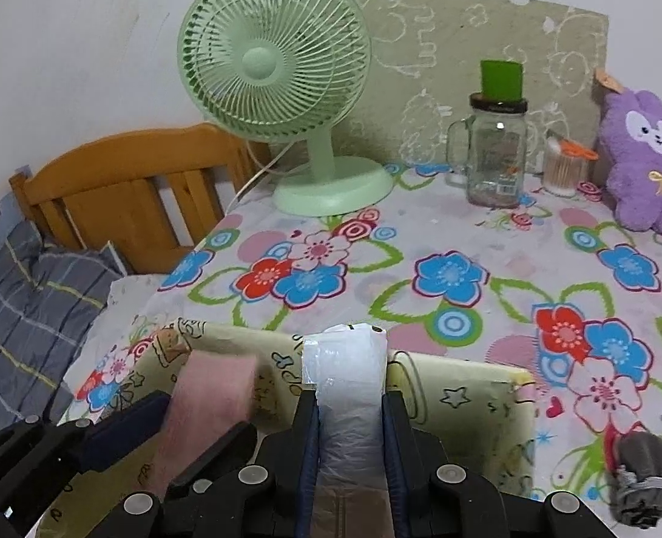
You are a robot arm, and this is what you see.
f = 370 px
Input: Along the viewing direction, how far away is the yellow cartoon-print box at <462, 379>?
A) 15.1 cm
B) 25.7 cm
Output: A
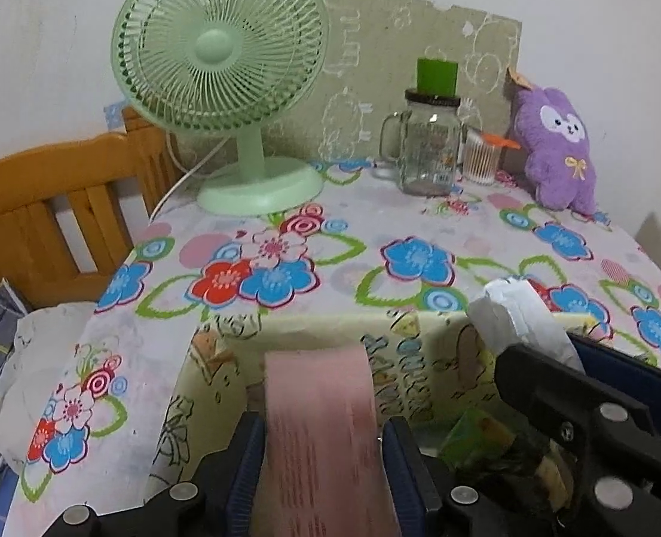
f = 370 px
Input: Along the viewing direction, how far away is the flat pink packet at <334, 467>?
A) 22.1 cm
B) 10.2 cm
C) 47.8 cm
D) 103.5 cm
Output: B
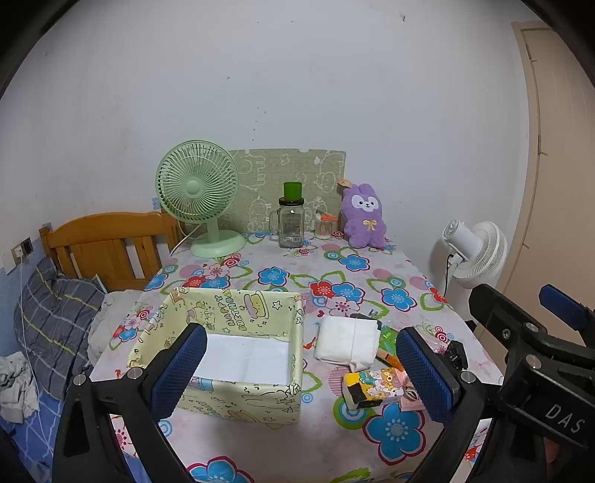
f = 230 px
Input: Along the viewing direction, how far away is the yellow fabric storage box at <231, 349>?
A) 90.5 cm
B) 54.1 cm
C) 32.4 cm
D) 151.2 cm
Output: C
